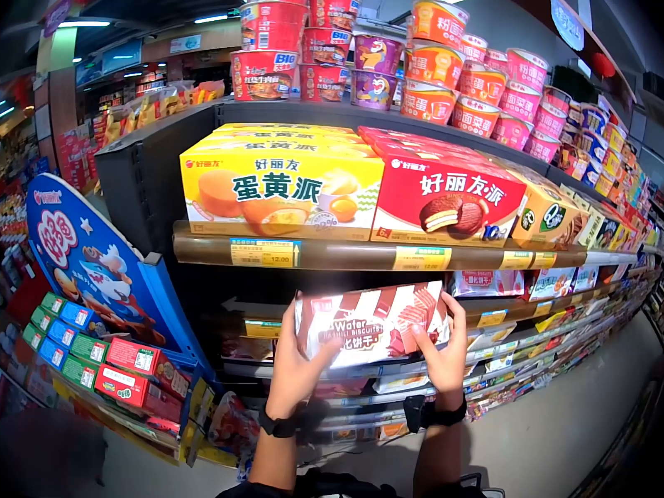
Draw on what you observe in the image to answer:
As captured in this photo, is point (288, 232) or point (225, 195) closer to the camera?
point (225, 195)

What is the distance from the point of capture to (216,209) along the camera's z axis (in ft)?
0.913

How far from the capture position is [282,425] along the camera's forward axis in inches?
10.72

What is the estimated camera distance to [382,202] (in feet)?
0.971

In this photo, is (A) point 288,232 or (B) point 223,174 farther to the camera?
(A) point 288,232

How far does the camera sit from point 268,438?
10.72 inches

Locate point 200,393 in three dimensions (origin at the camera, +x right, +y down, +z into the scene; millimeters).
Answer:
(-238, 265, 366)

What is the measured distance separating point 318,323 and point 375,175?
207mm

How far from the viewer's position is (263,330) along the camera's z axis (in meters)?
0.415

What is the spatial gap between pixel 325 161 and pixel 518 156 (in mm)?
655

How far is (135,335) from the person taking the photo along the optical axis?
0.332 metres

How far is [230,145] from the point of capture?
0.258 metres

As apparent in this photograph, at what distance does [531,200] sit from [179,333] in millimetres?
613

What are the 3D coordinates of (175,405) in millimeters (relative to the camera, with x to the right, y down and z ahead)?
(-236, 239, 278)

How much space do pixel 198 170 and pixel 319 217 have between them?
0.152m

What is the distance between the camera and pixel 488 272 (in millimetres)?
498

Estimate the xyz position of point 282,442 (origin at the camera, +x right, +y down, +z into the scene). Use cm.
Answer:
(-6.9, 27.5, 28.0)

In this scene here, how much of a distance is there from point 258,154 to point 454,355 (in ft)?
1.207

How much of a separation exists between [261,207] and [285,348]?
7.23 inches

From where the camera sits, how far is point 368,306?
1.167ft
